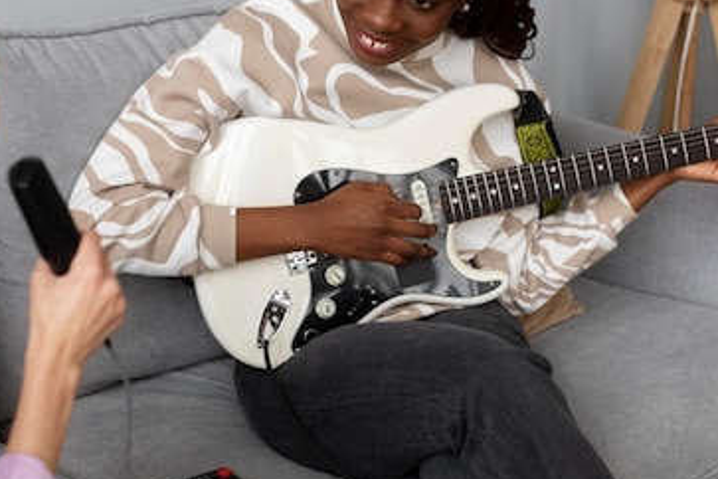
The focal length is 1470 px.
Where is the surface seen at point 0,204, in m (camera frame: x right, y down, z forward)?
(-0.44, -0.04, 1.80)

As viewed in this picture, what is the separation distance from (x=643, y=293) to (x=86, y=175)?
0.89m

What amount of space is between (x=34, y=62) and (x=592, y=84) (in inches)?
62.2

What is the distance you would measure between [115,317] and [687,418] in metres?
0.94

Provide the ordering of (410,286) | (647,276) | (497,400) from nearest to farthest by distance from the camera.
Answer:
1. (497,400)
2. (410,286)
3. (647,276)

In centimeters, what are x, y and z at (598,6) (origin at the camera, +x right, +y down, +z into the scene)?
(50, -49, 310)

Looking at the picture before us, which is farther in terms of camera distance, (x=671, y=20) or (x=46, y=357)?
(x=671, y=20)

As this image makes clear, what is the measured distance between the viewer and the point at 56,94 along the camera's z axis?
1.84 metres

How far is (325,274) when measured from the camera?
1.82 m

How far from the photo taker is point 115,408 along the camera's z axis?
6.05ft

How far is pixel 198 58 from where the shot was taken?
1849 millimetres

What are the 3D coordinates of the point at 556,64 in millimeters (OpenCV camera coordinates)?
(411, -364, 3058)

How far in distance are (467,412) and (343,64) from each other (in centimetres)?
53

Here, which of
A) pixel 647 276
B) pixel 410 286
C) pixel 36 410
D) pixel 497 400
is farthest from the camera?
pixel 647 276

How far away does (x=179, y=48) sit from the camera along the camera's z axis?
199 centimetres

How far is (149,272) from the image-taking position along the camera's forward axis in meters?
1.80

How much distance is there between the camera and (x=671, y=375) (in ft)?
6.38

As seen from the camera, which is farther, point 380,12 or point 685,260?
point 685,260

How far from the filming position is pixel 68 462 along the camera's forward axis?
1712 mm

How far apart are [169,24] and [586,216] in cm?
63

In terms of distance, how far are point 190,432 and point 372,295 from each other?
0.92ft

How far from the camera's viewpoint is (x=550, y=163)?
193 centimetres

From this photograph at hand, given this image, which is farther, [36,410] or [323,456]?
[323,456]
